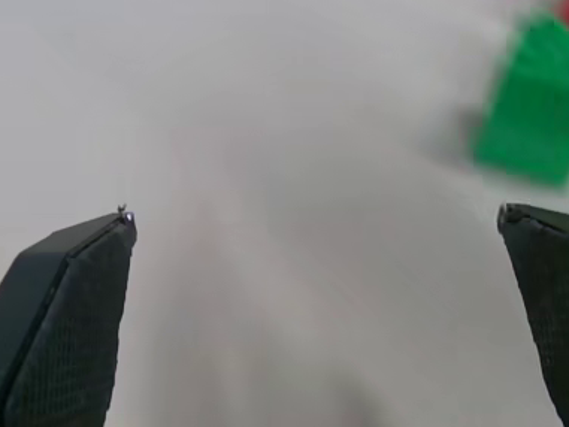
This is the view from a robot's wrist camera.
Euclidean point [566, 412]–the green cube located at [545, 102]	4 inches
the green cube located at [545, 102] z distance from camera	7 inches
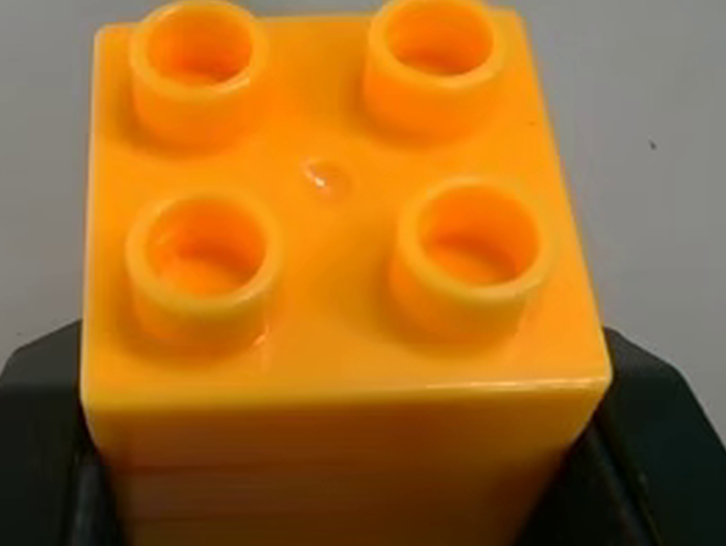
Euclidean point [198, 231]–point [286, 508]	1 inch
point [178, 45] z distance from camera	3 inches
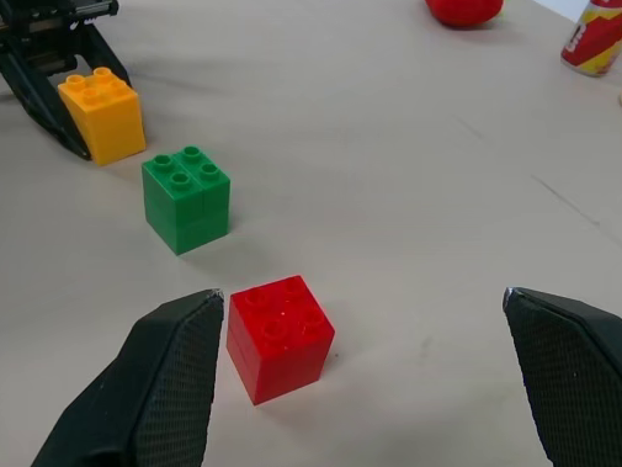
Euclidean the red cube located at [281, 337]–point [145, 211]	5 inches
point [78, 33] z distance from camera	12 inches
